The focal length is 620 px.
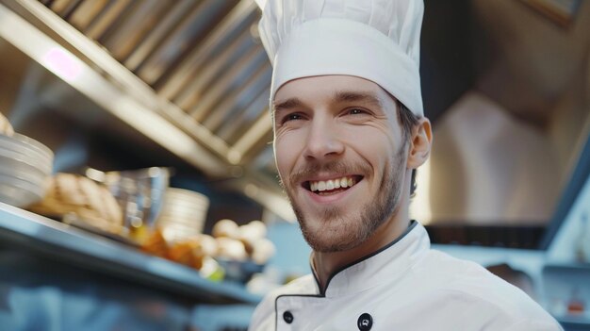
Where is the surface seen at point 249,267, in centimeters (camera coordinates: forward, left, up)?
(253, 19, -42)

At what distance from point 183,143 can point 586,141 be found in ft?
4.86

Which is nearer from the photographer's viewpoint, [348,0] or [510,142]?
[348,0]

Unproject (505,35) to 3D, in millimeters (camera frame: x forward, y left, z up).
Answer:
(2443, -831, 513)

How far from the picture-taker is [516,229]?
2992 mm

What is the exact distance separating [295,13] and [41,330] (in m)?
1.24

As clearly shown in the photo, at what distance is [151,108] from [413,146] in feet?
4.30

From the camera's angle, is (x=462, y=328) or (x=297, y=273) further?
(x=297, y=273)

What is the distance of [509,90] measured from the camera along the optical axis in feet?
8.73

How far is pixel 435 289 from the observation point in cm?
102

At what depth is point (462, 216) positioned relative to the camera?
2.99 meters

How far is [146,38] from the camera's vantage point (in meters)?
2.05

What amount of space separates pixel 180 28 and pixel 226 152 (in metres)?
0.74

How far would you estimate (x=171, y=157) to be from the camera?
2559 mm

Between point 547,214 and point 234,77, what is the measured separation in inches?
60.3

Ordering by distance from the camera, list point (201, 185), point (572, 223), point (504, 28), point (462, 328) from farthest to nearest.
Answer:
point (572, 223), point (201, 185), point (504, 28), point (462, 328)

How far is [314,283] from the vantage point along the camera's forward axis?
4.40 feet

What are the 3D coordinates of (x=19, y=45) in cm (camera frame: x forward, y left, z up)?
(172, 77, 33)

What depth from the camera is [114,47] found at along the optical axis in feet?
6.55

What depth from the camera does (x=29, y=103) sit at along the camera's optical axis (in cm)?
204

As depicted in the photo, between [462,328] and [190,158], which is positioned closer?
[462,328]

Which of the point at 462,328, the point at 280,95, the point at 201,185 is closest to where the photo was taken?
the point at 462,328

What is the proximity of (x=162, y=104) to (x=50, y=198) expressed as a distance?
0.66m
